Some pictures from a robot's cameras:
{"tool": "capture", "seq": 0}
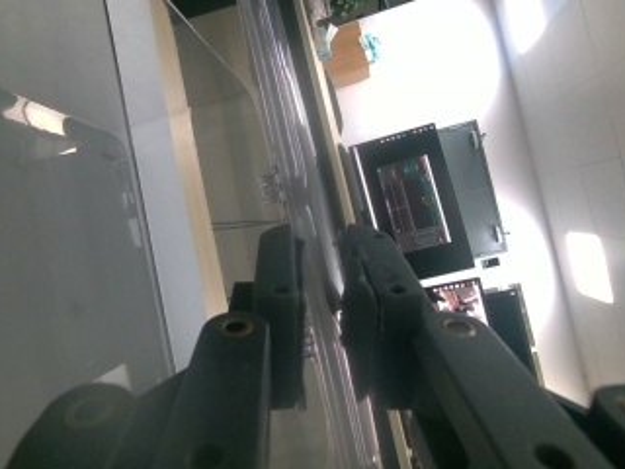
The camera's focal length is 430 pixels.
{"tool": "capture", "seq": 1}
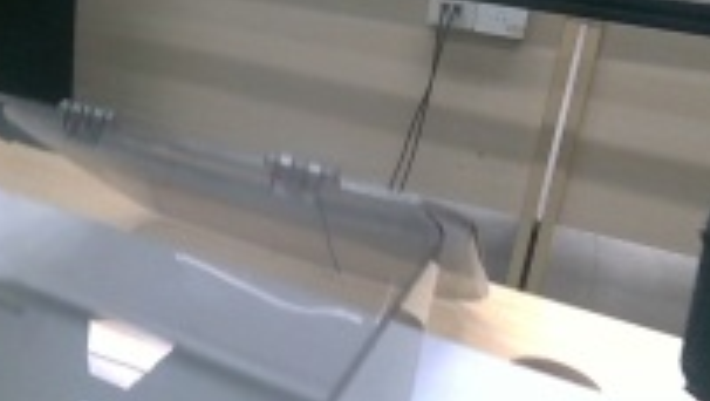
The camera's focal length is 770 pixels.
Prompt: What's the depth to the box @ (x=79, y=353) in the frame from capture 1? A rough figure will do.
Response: 325 millimeters

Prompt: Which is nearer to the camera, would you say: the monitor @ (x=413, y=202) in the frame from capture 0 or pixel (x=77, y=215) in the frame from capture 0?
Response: pixel (x=77, y=215) in the frame from capture 0

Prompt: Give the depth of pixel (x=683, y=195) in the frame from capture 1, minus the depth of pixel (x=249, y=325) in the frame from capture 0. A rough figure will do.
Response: 1369 millimeters

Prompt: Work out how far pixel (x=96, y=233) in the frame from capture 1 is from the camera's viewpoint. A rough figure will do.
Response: 346 millimeters

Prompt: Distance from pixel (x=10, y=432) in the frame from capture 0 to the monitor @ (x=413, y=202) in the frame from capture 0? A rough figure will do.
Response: 1672 millimeters

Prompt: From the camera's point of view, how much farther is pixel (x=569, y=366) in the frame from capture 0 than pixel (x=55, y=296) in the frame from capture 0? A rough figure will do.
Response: 3629 millimeters

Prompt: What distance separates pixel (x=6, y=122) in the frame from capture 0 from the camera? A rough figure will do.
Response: 194 millimeters

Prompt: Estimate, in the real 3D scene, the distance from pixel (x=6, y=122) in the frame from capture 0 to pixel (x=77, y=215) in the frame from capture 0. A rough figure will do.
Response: 58 millimeters

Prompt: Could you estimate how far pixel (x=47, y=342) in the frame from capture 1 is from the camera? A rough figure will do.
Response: 329 millimeters

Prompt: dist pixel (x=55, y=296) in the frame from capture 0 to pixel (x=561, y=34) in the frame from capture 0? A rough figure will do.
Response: 3839 millimeters

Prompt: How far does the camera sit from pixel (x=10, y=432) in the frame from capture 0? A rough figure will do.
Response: 161 millimeters

